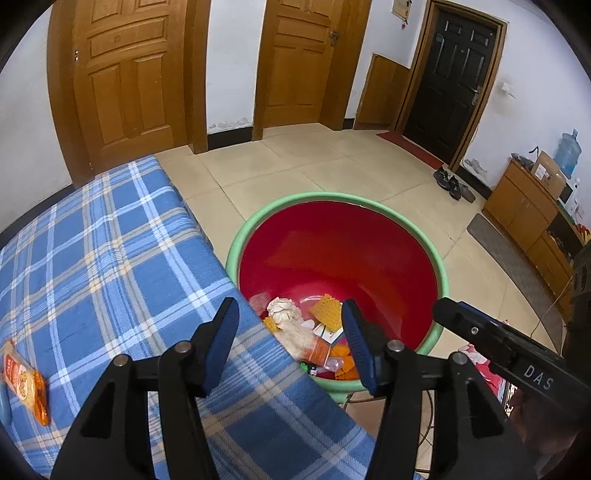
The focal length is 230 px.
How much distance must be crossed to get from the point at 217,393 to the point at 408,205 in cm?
146.5

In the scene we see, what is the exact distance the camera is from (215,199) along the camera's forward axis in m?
1.094

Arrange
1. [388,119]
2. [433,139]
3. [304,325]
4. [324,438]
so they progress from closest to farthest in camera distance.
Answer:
[324,438] → [304,325] → [433,139] → [388,119]

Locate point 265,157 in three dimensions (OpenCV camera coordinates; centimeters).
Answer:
(-18.3, -57.9, 143.2)

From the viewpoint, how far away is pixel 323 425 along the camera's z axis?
0.368 feet

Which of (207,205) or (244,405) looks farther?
(207,205)

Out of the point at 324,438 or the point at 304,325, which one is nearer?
the point at 324,438

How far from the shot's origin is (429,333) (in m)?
0.182

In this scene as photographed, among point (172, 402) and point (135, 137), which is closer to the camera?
point (172, 402)

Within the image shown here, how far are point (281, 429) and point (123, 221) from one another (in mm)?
244

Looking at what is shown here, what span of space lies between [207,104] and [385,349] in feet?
5.049

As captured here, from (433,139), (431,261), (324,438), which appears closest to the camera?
(324,438)

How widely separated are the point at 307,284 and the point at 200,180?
102.7cm

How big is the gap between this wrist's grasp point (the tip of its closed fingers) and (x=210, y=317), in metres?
0.066

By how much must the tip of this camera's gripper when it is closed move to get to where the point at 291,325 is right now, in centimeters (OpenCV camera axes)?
(-0.1, 11.2, 26.0)

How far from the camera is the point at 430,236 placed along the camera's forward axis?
3.736ft

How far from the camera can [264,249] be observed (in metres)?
0.294

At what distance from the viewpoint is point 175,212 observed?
214mm

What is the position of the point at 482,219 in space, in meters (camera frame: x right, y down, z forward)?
(1.587, -0.208, 1.400)

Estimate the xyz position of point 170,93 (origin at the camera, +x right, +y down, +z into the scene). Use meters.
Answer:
(-0.818, -1.008, 1.102)

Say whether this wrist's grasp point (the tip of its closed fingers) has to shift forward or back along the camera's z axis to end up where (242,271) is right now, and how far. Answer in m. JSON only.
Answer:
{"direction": "forward", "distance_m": 0.106}

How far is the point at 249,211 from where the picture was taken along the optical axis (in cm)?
106.5

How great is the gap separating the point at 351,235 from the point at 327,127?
204.0 centimetres

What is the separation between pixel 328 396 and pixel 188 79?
5.245 ft

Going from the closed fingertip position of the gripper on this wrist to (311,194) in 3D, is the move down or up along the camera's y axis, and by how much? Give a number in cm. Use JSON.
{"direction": "up", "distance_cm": 10.0}

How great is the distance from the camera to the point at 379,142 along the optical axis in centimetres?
198.6

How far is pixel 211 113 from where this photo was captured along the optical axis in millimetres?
1226
